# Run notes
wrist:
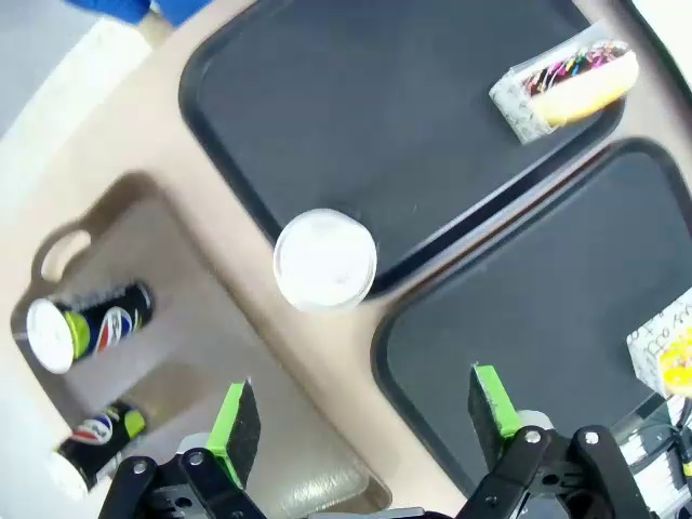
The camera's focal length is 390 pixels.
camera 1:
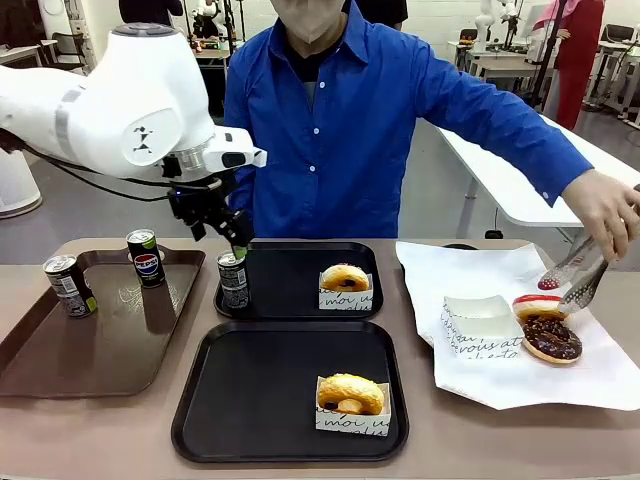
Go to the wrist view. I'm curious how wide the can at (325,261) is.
2.0 inches
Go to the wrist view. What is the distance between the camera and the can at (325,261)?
7.5 inches
